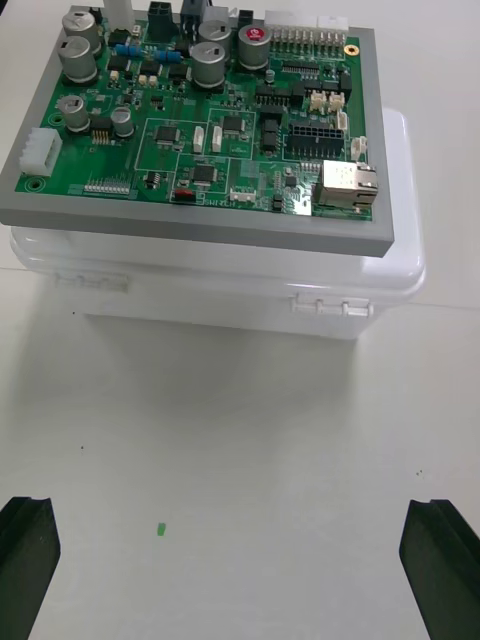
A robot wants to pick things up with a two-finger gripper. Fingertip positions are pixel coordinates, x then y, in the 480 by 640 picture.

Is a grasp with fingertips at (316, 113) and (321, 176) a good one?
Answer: No

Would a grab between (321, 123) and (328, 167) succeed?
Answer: Yes

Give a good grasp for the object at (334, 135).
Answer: [[265, 138], [364, 149]]

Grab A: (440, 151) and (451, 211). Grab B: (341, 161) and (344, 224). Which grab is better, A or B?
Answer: B

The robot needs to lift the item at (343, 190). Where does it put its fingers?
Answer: [[340, 150], [347, 237]]

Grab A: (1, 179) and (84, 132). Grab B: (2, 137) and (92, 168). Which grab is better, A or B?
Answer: B

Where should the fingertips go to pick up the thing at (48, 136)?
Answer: [[9, 153], [77, 159]]

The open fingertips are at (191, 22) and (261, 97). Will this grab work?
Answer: No

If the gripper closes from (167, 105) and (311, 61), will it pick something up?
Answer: No

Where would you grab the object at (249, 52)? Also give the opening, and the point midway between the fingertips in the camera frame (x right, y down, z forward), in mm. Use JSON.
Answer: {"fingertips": [[159, 88], [285, 28]], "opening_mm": 89, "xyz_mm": [-5, -151, 222]}

